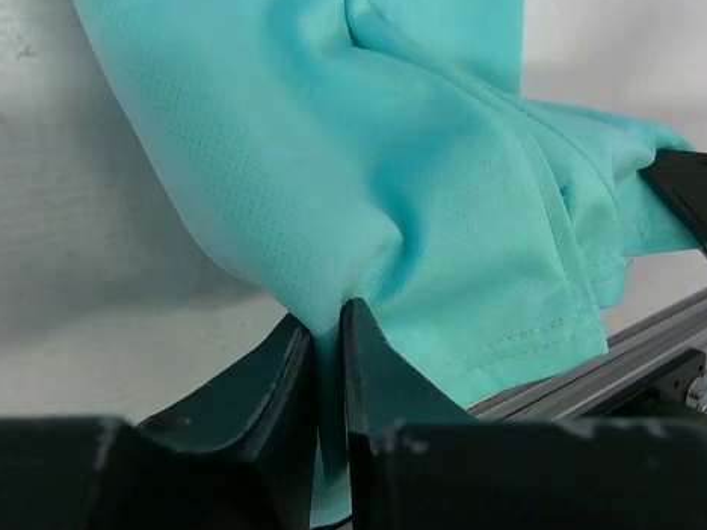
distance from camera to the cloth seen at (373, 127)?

185 millimetres

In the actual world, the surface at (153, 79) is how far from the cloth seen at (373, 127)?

68 millimetres

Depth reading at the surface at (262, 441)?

68 millimetres

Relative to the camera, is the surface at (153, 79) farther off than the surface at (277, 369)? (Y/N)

Y

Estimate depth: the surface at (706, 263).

462 millimetres

